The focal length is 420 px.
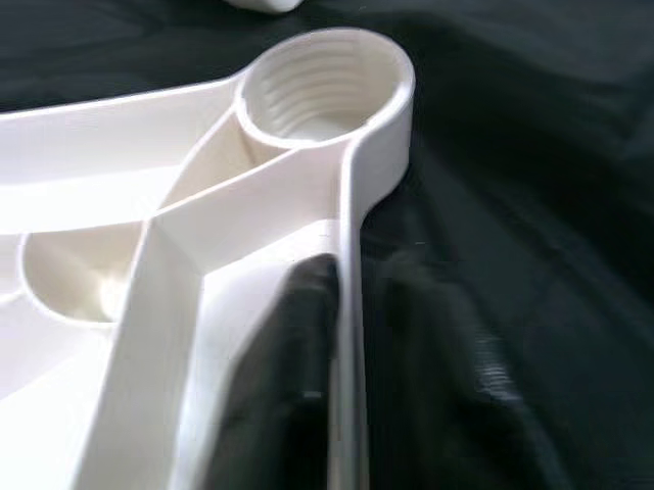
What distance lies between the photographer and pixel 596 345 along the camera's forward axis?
0.106 metres

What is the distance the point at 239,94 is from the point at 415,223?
0.073 m

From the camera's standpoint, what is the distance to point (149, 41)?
238 millimetres

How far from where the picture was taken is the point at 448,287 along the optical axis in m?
0.073

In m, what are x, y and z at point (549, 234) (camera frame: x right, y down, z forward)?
(0.066, -0.003, 0.125)

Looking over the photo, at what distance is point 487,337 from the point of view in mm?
62

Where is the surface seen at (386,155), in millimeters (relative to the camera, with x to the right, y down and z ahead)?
(18, -28, 131)

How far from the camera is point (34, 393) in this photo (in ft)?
0.430

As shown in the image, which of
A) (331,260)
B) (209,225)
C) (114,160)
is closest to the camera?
(331,260)

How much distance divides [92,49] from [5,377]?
198mm

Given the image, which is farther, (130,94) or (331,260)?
(130,94)

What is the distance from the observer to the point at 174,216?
129 millimetres

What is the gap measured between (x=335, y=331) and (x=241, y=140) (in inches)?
3.60

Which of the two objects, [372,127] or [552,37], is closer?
[372,127]

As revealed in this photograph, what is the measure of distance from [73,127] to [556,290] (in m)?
0.190

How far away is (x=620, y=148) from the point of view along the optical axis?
0.132m

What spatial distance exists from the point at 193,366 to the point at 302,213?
59 millimetres

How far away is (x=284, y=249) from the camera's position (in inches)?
5.53

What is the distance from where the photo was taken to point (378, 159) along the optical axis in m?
0.129

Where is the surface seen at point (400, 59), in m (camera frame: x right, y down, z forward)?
(0.022, -0.058, 0.132)

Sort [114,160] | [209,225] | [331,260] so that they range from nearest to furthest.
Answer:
[331,260] → [209,225] → [114,160]
